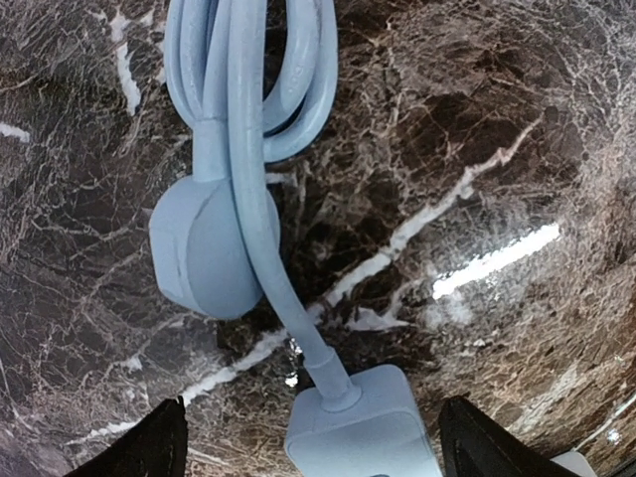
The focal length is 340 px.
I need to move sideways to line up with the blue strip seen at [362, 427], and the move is 0.013 meters to the right.
